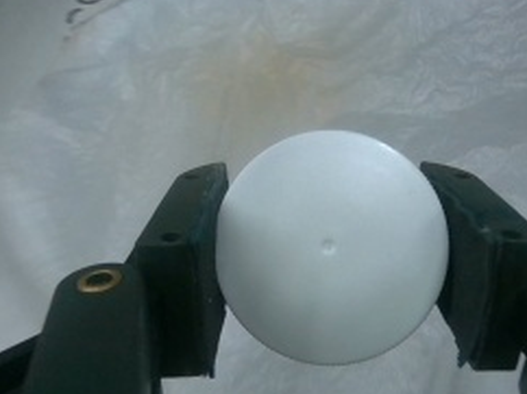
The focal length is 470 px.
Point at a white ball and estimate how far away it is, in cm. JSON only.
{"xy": [332, 260], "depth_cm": 7.4}
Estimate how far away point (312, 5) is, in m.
0.288
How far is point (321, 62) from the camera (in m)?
0.269
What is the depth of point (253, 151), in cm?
25.6
